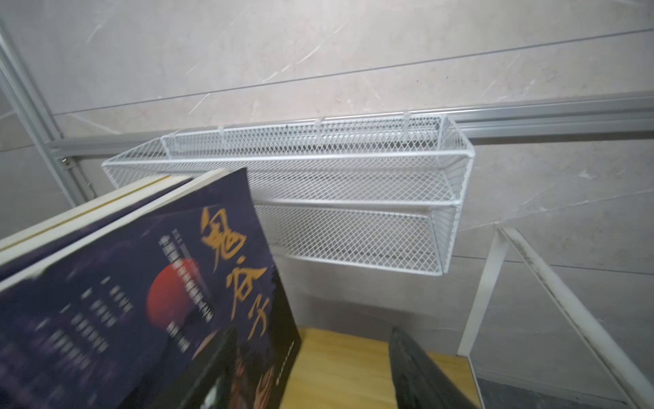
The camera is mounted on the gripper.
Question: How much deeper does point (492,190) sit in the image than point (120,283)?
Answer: 17.6 centimeters.

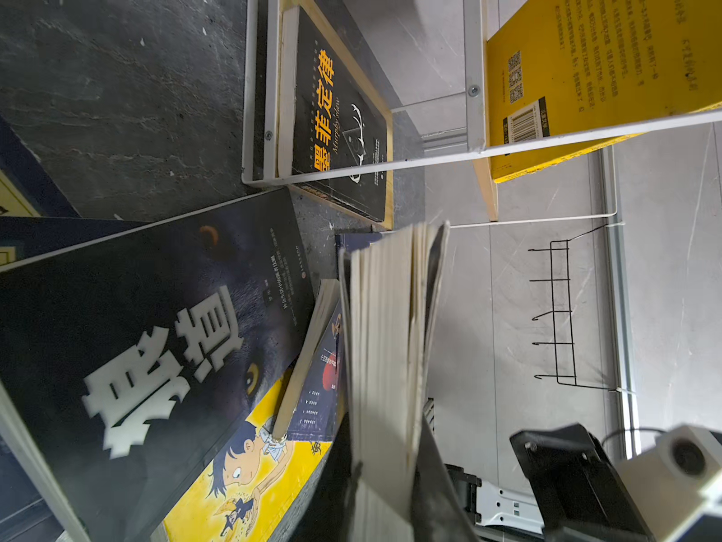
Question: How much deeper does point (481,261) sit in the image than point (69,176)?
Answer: 68.4 centimeters.

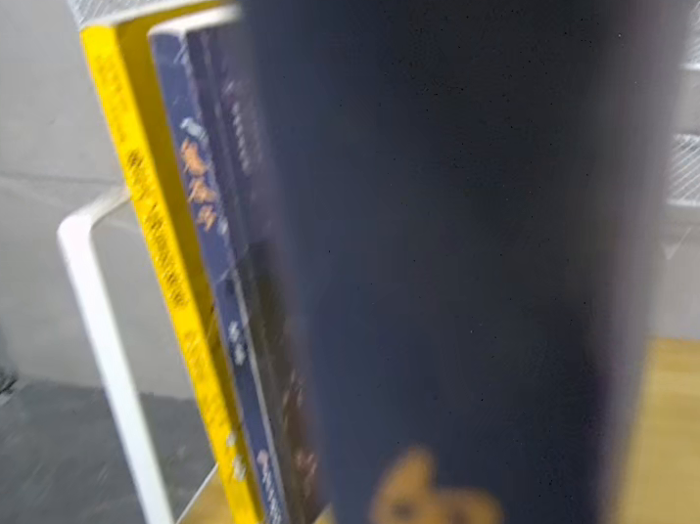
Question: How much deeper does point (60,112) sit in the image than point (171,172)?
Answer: 44.7 centimeters.

